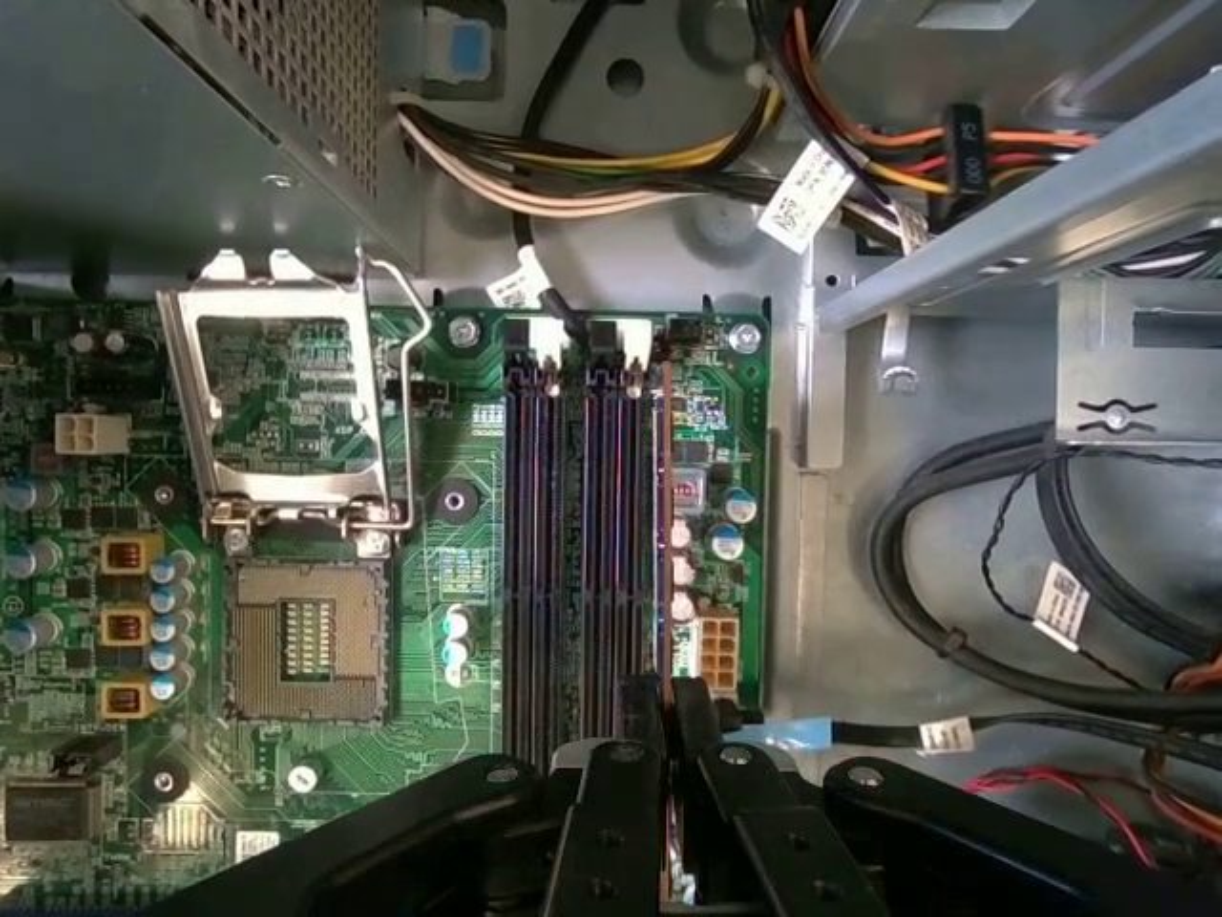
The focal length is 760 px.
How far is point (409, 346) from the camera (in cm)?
17.3
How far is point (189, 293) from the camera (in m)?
0.168
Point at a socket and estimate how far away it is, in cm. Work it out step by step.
Position in the image: (308, 660)
Edges: (230, 640), (388, 640)
Apparent size = 388 − 230 = 158 px
Real size ≈ 4.1 cm
Depth = focal length × real size ÷ apparent size = 760 × 4.1 ÷ 158 = 19.7 cm
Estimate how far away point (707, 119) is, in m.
0.202
